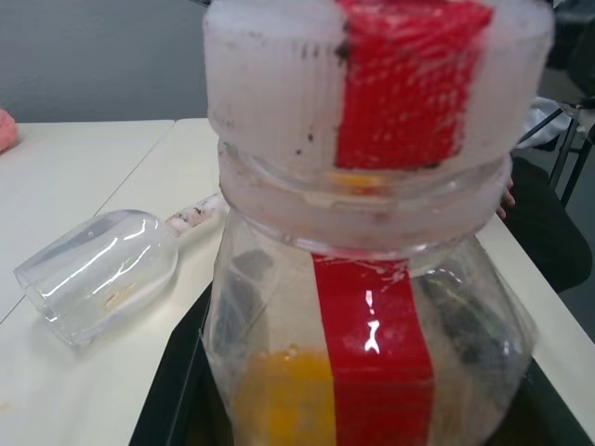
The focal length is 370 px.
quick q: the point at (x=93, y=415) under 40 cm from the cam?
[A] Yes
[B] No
[A] Yes
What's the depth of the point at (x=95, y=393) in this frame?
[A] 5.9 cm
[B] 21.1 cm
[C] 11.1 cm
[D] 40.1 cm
[B] 21.1 cm
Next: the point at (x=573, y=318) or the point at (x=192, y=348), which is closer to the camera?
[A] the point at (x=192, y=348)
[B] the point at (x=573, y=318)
[A] the point at (x=192, y=348)
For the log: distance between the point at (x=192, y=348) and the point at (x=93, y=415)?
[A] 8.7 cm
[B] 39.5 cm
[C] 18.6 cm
[C] 18.6 cm
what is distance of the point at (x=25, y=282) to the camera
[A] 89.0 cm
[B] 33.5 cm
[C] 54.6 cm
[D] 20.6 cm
[D] 20.6 cm
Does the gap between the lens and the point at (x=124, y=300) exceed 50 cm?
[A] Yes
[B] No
[B] No
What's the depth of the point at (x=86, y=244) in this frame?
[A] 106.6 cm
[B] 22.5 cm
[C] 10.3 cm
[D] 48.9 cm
[B] 22.5 cm
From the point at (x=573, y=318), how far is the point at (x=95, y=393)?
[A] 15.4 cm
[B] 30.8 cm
[B] 30.8 cm
